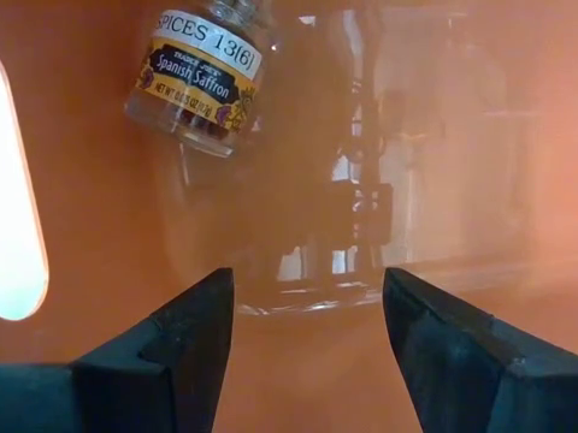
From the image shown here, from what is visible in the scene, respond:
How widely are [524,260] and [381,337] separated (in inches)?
2.97

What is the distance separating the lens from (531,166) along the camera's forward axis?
17.6cm

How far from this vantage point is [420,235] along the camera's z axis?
0.18 meters

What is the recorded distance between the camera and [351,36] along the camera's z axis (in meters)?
0.16

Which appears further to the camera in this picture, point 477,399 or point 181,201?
point 181,201

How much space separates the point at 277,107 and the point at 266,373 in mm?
113

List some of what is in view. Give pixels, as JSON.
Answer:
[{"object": "dark saffron label", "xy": [200, 72]}]

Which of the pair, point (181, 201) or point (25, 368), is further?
point (181, 201)

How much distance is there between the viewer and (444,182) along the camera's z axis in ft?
0.57

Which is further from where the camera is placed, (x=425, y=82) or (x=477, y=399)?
(x=425, y=82)

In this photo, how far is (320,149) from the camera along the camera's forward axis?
0.554ft

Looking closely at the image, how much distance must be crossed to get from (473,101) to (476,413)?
14.1 cm

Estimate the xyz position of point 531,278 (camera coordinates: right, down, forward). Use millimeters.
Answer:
(111, 28, 180)

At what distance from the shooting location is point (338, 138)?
16.9 centimetres

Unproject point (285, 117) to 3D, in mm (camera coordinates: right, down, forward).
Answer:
(-1, -42, 166)

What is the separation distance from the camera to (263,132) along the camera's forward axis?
0.17 metres

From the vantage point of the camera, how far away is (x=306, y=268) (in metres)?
0.18

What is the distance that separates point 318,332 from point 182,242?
0.07 meters
